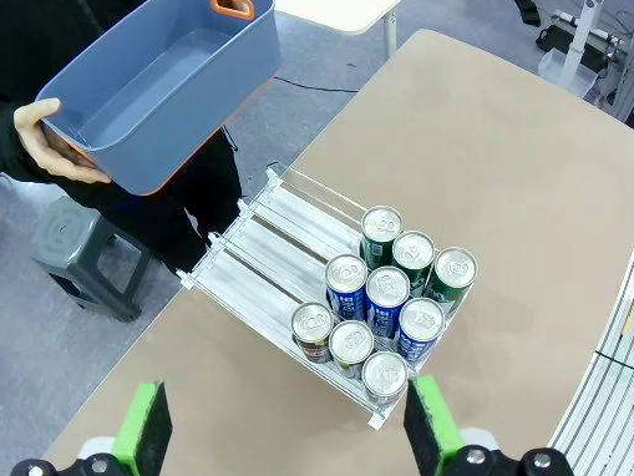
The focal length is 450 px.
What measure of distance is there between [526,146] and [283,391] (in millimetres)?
598

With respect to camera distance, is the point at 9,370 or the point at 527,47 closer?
the point at 9,370

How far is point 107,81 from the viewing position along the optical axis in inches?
20.76

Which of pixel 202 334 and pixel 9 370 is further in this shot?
pixel 9 370

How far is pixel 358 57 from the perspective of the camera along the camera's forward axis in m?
2.234

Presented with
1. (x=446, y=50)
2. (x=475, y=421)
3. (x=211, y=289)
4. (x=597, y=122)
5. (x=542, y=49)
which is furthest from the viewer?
(x=542, y=49)

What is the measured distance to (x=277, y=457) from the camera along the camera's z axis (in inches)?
22.15

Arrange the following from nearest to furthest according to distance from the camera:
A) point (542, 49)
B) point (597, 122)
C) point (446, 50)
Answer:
point (597, 122) → point (446, 50) → point (542, 49)

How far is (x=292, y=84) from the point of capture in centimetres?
219.1

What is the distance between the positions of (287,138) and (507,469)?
2.003 m

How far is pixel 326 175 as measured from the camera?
76.6 cm

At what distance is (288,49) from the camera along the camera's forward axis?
232.4 cm

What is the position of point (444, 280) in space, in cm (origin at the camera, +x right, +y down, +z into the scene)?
(14.8, 4.9, 50.7)

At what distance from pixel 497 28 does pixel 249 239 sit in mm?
2291

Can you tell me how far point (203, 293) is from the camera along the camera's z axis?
68.8cm

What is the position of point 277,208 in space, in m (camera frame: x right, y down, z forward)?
(-0.066, -0.049, 0.740)

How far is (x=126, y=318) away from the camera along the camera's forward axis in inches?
63.53

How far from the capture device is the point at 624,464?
0.593 meters

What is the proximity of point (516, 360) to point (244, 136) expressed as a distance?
1731 millimetres

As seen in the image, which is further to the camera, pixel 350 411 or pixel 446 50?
pixel 446 50

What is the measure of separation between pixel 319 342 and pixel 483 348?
25.8cm

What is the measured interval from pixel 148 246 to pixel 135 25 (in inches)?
23.21

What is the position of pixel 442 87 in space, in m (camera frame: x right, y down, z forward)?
(0.252, -0.298, 0.836)
